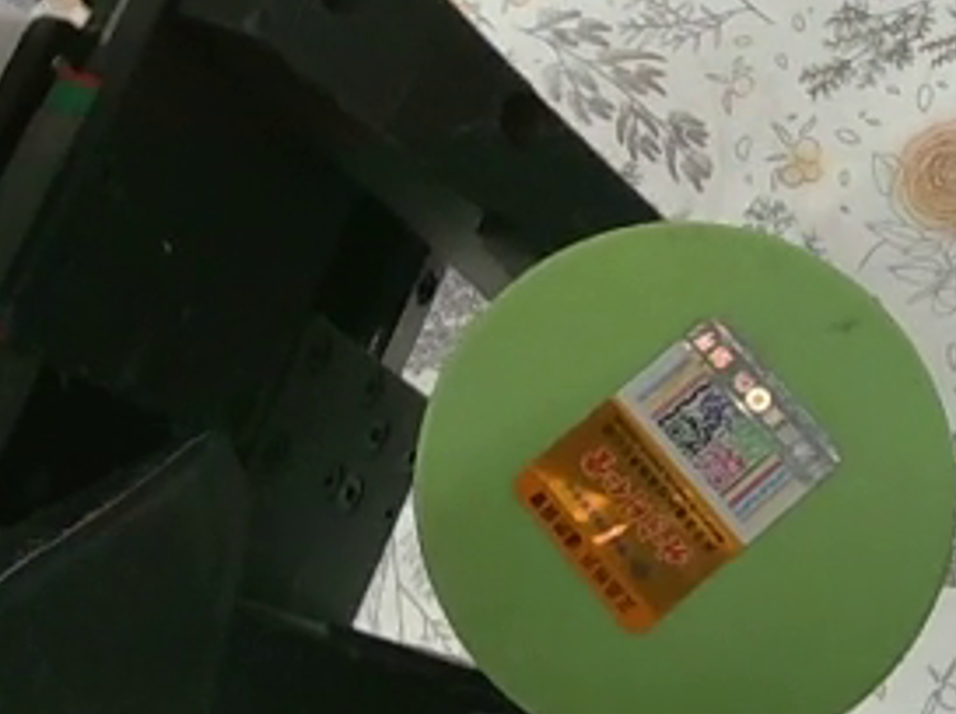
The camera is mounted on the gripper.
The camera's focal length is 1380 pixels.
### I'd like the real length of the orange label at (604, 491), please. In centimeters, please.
Taking its longest dimension, the orange label at (604, 491) measures about 1.7 cm.

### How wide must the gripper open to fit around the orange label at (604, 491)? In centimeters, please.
To fit around the orange label at (604, 491), the fingers should spread 1.2 cm.

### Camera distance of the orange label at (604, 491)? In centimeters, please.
The camera sees the orange label at (604, 491) at a depth of 12.3 cm.

